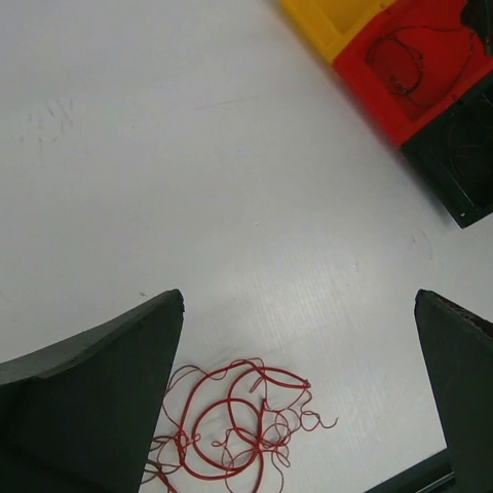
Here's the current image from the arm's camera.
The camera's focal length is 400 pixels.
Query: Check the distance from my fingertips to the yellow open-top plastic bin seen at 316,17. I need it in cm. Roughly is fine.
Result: 40
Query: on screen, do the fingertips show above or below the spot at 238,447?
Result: above
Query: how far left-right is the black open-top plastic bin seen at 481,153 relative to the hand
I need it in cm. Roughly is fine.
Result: right 23
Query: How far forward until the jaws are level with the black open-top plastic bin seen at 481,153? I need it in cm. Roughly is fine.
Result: 34
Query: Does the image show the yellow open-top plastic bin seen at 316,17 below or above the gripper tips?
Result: above
